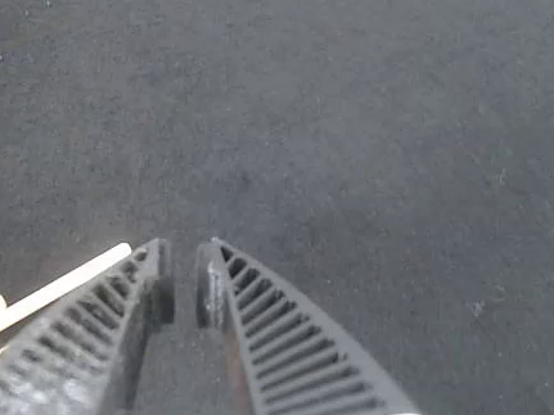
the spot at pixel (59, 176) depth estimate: 8.6 inches
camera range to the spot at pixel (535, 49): 9.8 inches
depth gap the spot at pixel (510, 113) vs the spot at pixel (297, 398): 5.7 inches
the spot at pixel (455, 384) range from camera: 7.6 inches
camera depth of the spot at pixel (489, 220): 8.5 inches
